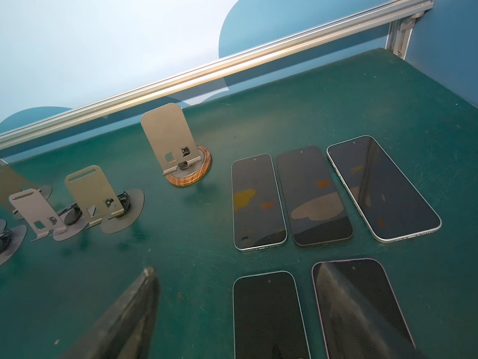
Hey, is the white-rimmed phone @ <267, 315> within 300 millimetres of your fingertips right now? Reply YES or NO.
YES
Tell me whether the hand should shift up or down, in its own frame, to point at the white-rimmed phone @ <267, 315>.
Down
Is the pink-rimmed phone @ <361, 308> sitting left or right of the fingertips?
Right
